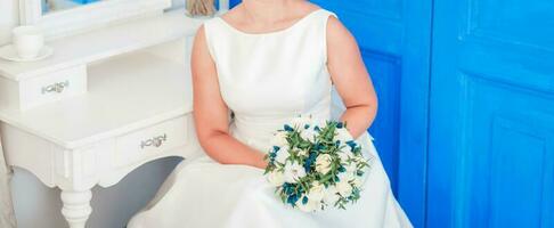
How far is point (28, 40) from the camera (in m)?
2.938
